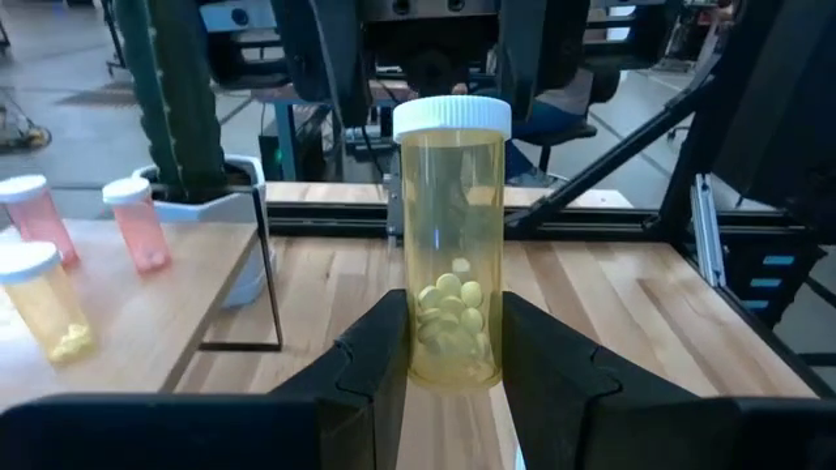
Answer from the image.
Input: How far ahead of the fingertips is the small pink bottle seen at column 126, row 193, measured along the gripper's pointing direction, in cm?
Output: 16.5 centimetres
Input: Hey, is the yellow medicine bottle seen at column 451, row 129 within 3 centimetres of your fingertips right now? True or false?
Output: False
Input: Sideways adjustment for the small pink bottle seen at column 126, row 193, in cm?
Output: Left by 20.0 centimetres
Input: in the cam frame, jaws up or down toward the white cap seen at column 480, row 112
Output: Up
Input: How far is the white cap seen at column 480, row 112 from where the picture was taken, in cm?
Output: 9.2 centimetres
